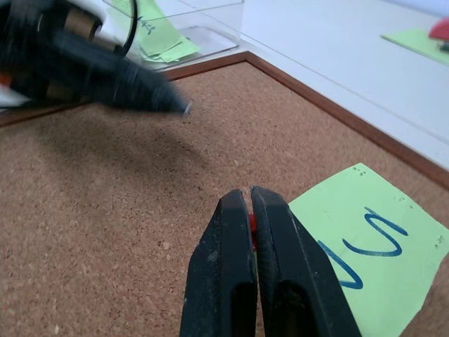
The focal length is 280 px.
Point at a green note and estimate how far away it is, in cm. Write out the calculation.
Pixel: (396, 261)
Edges: (342, 171), (420, 308)
Apparent size = √((420 − 342)² + (308 − 171)²) = 158 px
True size ≈ 9.1 cm
Depth = focal length × true size / apparent size = 280 × 9.1 / 158 = 16.1 cm
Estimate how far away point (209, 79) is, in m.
0.280
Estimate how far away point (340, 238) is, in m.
0.158
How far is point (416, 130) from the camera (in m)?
0.257
